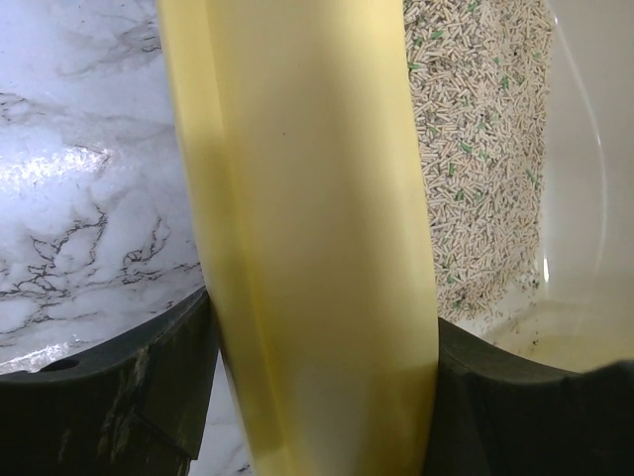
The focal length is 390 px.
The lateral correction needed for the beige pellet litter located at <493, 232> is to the right.
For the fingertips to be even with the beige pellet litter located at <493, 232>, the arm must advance 0.089 metres.
